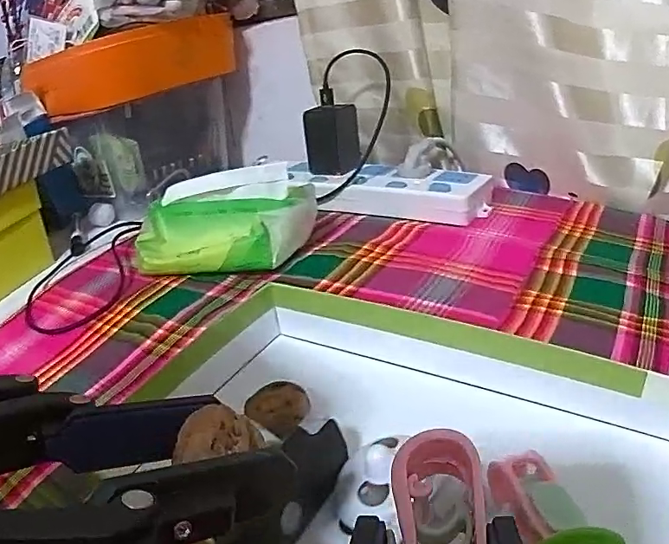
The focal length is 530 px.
The orange tray at (130, 61) nearer to the lens than the spot at pixel (228, 150)? True or false? -> true
8.7 centimeters: is the pink clamp-shaped clip at (441, 501) farther than that from the camera? True or false? -> true
What is the distance between the spot at pixel (623, 340) and the pink clamp-shaped clip at (441, 501), measured point to point? Reply in plain English. -> Approximately 20.4 centimeters.
What's the camera depth reading for the spot at pixel (259, 317)? Reply in plain English. -> Estimated at 29.8 centimeters.
